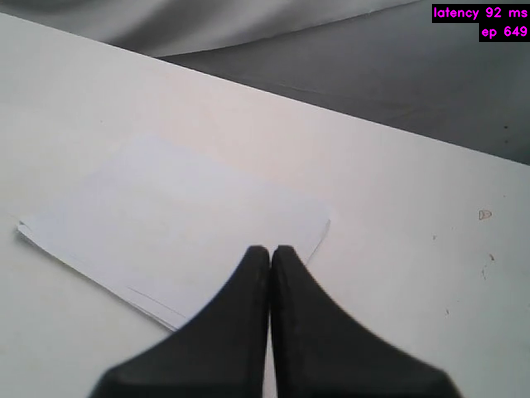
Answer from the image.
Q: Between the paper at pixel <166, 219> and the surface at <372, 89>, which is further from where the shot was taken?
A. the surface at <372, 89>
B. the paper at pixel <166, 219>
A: A.
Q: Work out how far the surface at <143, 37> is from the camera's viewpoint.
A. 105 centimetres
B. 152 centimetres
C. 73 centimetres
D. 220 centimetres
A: A.
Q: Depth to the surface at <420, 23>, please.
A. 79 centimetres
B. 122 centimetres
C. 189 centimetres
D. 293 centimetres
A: A.
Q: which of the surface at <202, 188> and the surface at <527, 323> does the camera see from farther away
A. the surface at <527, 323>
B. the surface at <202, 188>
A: B.
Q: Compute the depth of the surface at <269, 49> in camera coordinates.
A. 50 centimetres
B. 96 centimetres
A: B.
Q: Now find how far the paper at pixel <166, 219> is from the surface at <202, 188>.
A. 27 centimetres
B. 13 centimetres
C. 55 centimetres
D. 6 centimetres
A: D.
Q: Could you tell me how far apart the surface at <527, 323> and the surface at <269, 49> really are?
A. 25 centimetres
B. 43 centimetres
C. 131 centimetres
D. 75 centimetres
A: D.
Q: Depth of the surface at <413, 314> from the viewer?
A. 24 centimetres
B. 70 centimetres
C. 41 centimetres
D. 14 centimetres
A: C.
